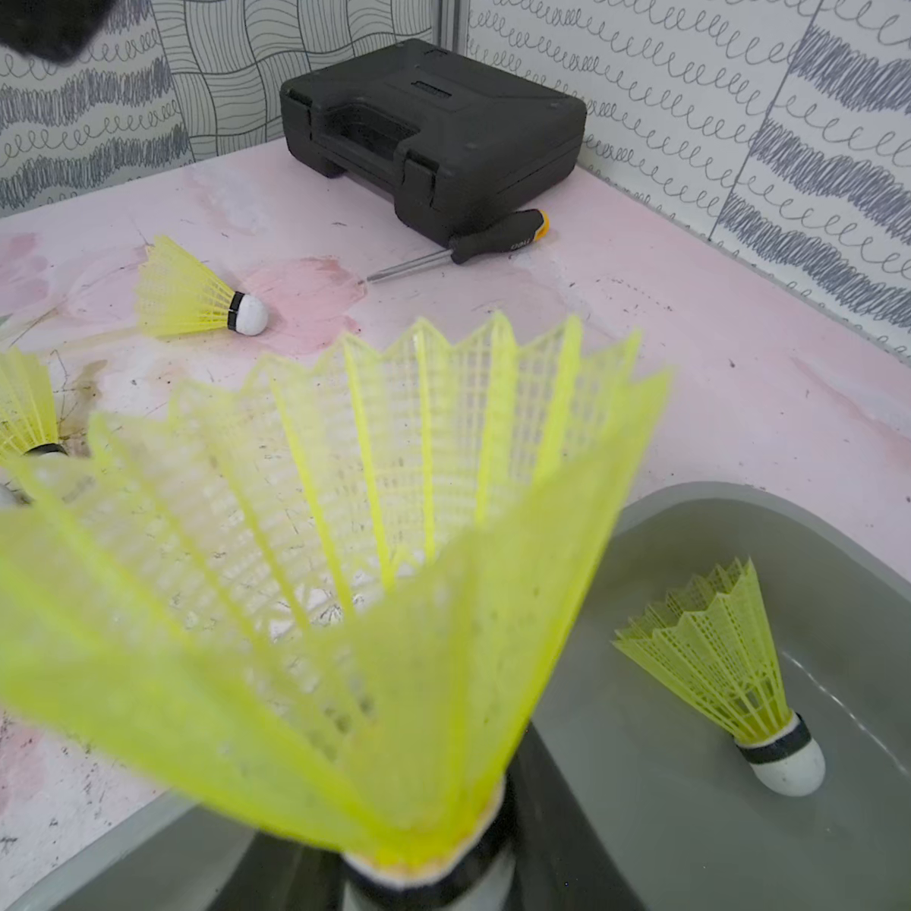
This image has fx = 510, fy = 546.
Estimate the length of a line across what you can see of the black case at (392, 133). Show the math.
Physical span ≈ 26.1 cm
Opposite edges: (280, 91), (546, 191)
Span in the image = √((546 - 280)² + (191 - 91)²) = 284 px
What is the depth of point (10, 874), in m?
0.191
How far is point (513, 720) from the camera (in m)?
0.070
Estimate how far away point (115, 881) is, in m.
0.150
